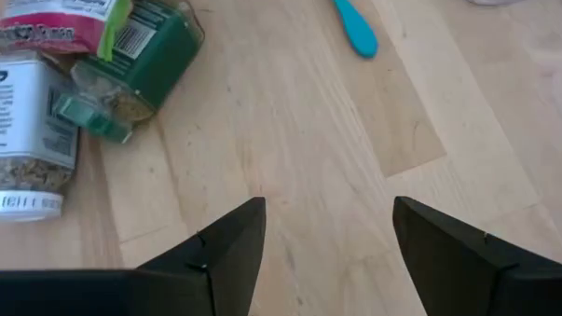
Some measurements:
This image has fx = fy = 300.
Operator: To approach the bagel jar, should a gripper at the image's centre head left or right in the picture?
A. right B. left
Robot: B
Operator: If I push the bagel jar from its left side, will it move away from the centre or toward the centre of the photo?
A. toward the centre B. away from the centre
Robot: A
